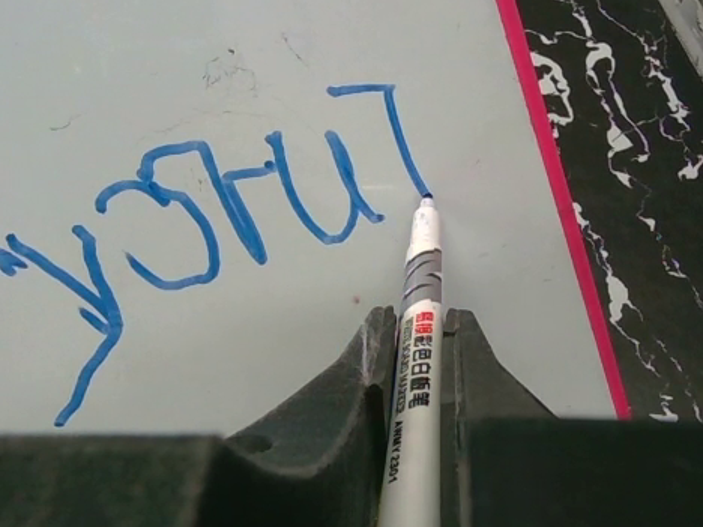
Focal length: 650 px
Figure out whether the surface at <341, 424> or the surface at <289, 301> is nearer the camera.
The surface at <341, 424>.

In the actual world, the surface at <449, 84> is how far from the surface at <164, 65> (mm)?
Approximately 73 mm.

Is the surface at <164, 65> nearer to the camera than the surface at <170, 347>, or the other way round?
The surface at <164, 65>.

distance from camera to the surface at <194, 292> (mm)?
Approximately 186 mm.

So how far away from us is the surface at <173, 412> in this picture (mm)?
Approximately 197 mm.

